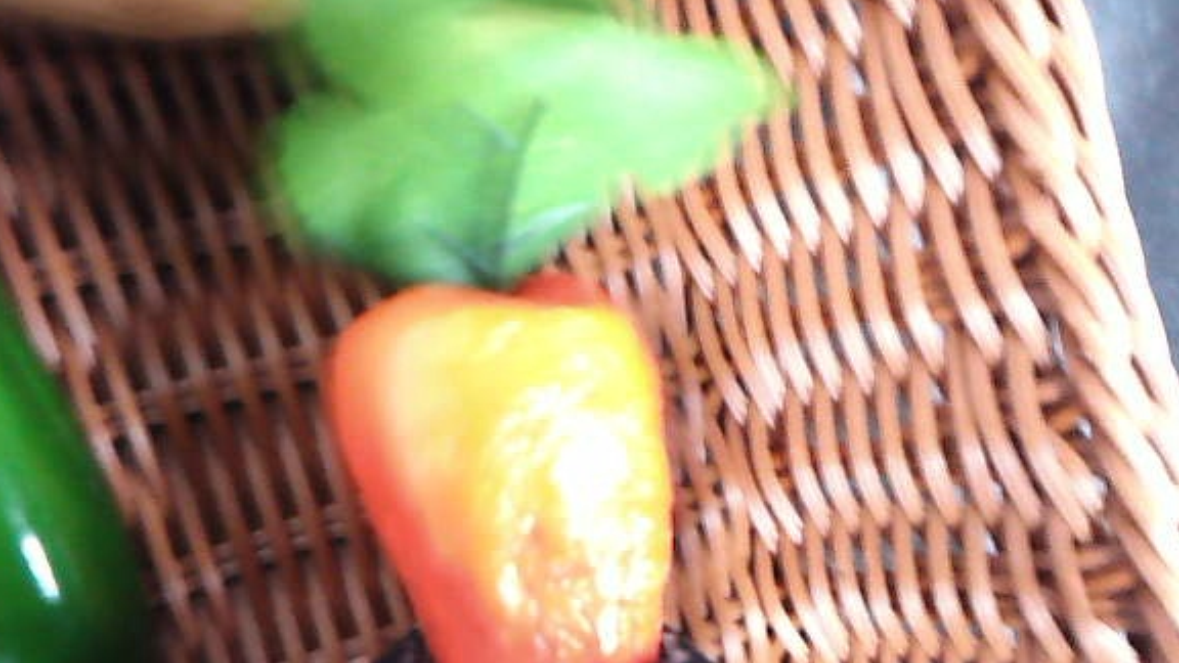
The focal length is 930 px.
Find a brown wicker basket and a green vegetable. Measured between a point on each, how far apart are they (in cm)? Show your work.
Brown wicker basket: pixel (899, 316), depth ~ 13.4 cm
Green vegetable: pixel (484, 115), depth ~ 10.9 cm
Difference in the image plane ~ 6.1 cm
Depth difference = 13.4 - 10.9 = 2.5 cm
Total distance = sqrt(difference in the image plane**2 + depth difference**2) = sqrt(6.1**2 + 2.5**2) = 6.6 cm
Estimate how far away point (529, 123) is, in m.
0.110
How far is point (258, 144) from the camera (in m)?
0.137
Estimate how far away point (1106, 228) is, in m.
0.114
